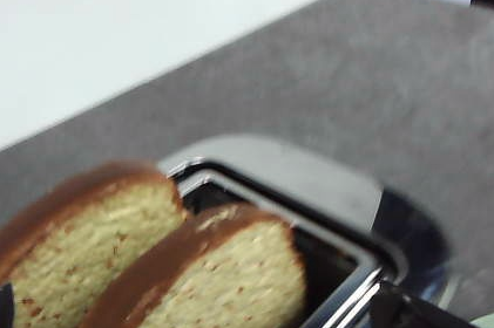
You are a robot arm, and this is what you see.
| gripper advance to level with the bread at (190, 320) | 4cm |
| claw alignment to the bread at (190, 320) | 0cm left, 3cm down |
